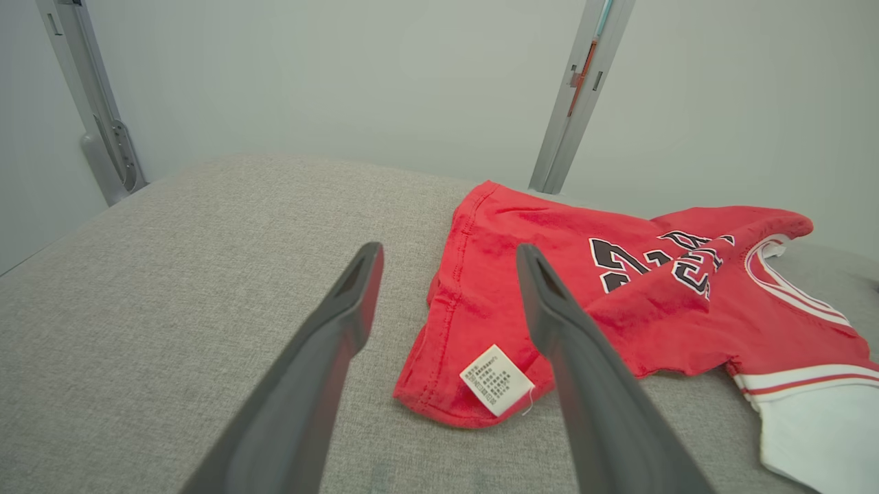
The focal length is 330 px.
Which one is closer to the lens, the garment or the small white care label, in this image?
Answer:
small white care label
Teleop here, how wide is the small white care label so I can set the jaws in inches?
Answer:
1.2
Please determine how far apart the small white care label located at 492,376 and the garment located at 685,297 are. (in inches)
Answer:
7.5
